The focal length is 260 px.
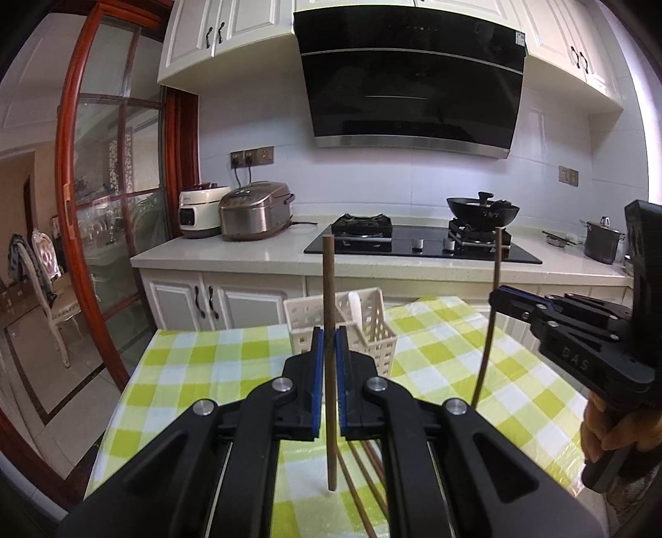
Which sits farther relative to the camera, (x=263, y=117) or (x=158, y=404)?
(x=263, y=117)

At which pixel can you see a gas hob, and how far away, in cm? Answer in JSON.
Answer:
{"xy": [418, 244], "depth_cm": 73.0}

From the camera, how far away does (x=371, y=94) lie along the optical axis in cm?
81.4

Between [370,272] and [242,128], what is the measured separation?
41.93 inches

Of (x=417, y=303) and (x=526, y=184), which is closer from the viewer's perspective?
(x=417, y=303)

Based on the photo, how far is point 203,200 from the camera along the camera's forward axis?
39.43 inches

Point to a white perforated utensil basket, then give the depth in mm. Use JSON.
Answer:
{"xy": [374, 331], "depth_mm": 383}

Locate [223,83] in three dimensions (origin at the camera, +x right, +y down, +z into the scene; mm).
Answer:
(-575, -1021, 1010)

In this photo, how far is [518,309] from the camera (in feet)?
0.479

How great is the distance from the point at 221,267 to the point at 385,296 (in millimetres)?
505

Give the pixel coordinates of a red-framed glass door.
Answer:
(111, 207)

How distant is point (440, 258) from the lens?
0.683 meters

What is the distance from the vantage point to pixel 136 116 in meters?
0.834

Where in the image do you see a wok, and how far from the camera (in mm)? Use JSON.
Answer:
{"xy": [482, 207], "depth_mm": 722}

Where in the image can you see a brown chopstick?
[329, 289]

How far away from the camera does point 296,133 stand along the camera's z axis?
1114 millimetres

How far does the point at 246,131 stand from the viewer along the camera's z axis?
1144 mm

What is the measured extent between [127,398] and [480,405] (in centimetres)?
60.4

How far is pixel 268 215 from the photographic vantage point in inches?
37.32

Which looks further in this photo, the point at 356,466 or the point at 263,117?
the point at 263,117

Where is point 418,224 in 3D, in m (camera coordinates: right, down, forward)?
(0.419, -0.225, 1.149)

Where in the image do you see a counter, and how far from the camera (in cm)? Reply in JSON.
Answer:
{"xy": [231, 252], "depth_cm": 82.0}

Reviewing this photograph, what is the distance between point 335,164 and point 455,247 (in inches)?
27.13
